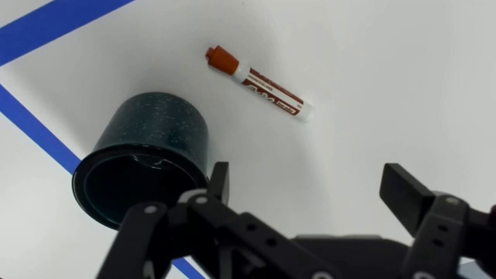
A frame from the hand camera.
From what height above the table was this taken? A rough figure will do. The camera is at 10 inches.
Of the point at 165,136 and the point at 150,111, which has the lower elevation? The point at 150,111 is lower.
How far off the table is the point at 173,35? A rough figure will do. It's 0 inches up.
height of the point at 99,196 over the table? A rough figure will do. It's 4 inches up.
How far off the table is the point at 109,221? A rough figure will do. Its height is 4 inches.
